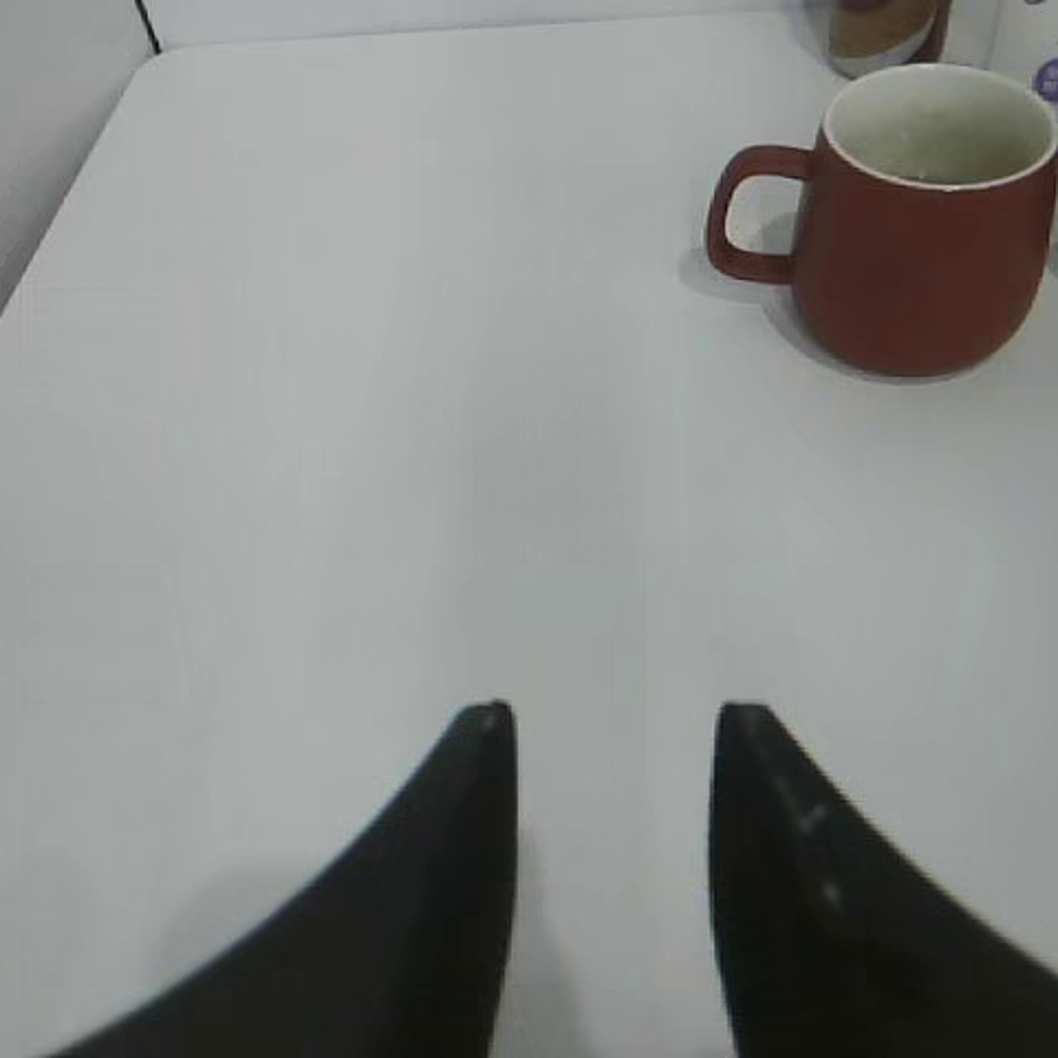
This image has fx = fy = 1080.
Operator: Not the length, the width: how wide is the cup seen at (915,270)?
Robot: About 11.7 cm.
